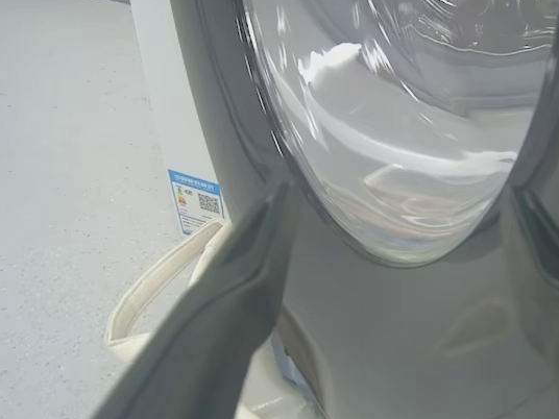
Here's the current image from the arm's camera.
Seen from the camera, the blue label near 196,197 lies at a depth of 65 cm.
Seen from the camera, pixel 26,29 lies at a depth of 131 cm.
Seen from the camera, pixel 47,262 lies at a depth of 77 cm.
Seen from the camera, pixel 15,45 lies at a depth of 125 cm.
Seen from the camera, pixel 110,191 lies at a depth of 86 cm.
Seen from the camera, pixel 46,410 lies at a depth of 61 cm.
